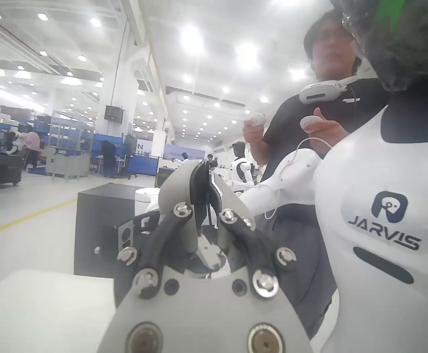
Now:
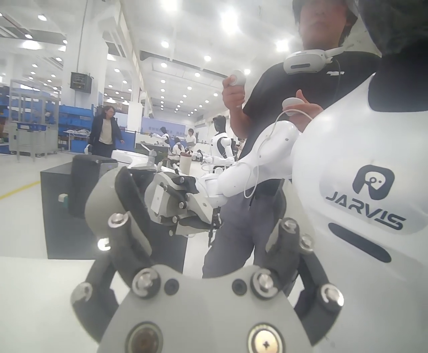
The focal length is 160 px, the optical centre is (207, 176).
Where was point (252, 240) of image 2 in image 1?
hidden
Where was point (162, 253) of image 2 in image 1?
hidden
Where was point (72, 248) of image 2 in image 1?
[97, 266]
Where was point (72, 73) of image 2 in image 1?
[106, 106]
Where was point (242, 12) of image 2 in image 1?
[258, 48]
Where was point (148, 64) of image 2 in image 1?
[172, 97]
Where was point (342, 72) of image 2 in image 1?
[358, 99]
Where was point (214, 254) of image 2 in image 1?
hidden
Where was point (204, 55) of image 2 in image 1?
[223, 87]
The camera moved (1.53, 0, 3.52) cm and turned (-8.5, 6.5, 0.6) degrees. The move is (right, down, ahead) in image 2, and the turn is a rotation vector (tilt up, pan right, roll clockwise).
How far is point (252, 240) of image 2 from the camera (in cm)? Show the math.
In image 1: hidden, so can't triangulate
Depth ≈ 73.8 cm
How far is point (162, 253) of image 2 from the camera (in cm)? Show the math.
In image 1: hidden, so can't triangulate
Depth ≈ 91.1 cm
